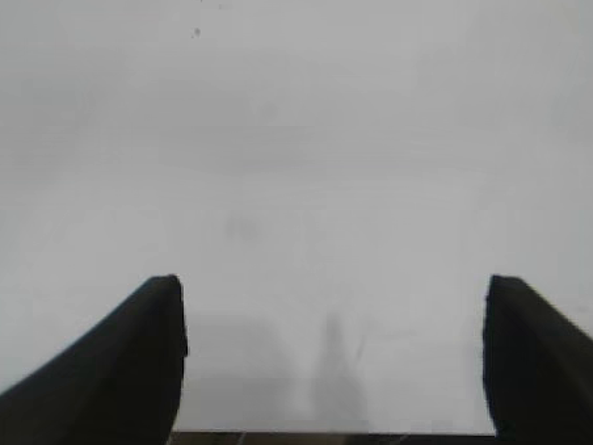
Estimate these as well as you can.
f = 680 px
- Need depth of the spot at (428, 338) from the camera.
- about 267 millimetres
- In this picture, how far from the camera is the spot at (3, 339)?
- about 270 millimetres
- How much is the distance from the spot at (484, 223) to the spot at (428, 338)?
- about 53 millimetres
